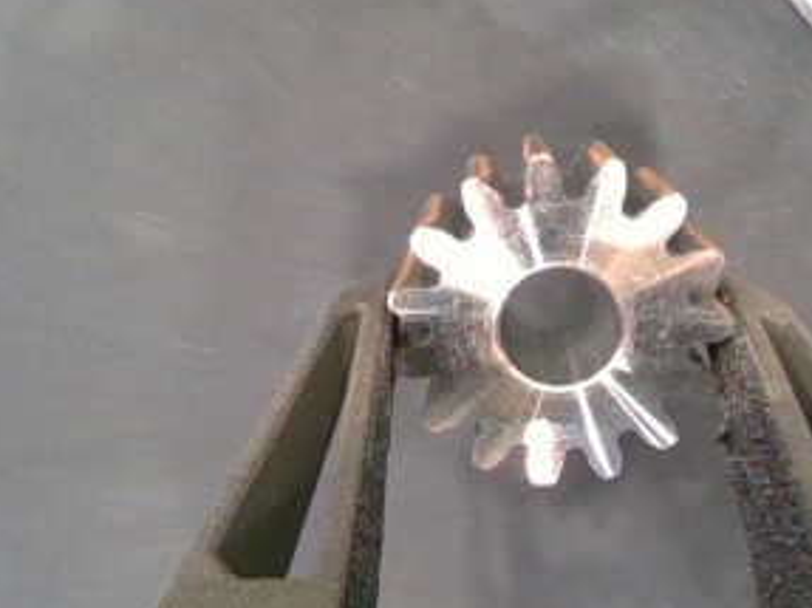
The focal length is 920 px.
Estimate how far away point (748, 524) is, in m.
0.103
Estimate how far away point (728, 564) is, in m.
0.200
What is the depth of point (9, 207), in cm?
18.3
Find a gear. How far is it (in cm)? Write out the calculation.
Position in the image: (522, 346)
Edge pixels: (411, 236), (703, 392)
Size in the image = sqrt((703 - 411)**2 + (392 - 236)**2) = 331 px
True size ~ 4.1 cm
Distance from the camera = focal length * true size / size in the image = 920 * 4.1 / 331 = 11.4 cm
